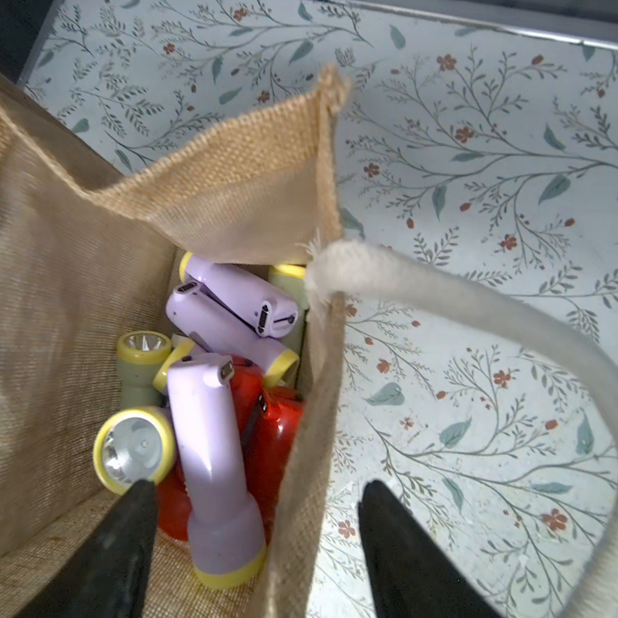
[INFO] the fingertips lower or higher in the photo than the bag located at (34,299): lower
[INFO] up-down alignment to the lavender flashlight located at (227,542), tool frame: down by 121 mm
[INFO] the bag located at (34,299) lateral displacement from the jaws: left by 132 mm
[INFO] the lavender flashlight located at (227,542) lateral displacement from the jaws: left by 22 mm
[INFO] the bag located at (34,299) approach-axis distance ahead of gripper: 115 mm
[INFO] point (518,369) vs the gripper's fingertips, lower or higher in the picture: higher
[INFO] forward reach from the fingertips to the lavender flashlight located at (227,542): 62 mm
